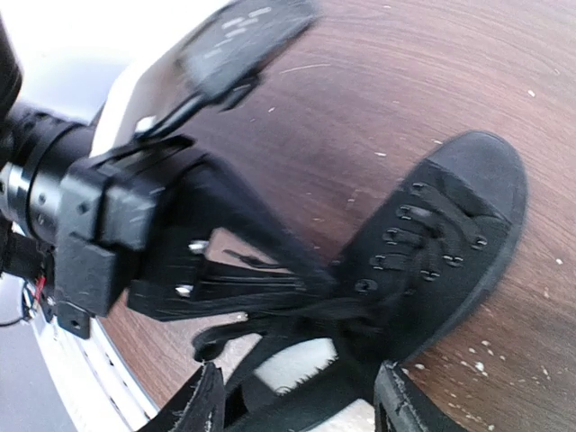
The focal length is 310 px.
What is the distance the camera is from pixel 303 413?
0.460 feet

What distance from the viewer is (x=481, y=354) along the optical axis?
0.506 ft

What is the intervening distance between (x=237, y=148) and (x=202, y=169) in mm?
182

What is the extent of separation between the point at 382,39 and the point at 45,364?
0.576m

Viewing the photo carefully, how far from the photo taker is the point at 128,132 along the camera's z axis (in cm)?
9.7

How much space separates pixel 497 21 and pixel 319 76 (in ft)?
0.723

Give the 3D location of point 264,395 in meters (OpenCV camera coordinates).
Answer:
(-0.018, 0.116, 0.171)

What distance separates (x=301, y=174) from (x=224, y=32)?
16.9cm

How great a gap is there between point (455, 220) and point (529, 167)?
0.106 metres

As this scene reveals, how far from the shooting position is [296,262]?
4.84 inches

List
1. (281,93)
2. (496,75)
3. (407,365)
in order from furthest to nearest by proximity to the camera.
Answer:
1. (281,93)
2. (496,75)
3. (407,365)

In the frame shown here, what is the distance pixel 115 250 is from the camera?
0.077 m

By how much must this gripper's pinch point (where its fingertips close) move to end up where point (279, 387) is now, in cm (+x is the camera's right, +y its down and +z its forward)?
(-1.0, 5.4, 7.8)

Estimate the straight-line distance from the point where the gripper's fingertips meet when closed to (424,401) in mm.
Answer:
44

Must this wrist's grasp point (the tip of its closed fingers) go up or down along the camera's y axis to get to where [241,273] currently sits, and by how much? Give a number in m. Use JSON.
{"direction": "up", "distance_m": 0.028}

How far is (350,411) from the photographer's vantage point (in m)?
0.169

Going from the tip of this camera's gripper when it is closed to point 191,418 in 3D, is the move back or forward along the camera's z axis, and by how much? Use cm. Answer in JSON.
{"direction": "back", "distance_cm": 2.8}

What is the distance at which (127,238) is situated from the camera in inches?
3.01

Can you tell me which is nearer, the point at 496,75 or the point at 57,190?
the point at 57,190

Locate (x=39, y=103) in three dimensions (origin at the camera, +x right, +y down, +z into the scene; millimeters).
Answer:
(-446, -193, 382)

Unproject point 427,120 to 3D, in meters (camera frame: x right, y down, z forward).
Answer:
(0.111, -0.077, 0.227)

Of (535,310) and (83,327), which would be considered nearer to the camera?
(83,327)

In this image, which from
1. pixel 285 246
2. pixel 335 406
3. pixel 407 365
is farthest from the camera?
pixel 407 365

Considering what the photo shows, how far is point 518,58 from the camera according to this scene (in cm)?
21.5

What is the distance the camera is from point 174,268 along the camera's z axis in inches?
4.21

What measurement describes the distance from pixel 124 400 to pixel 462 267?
30.6 centimetres
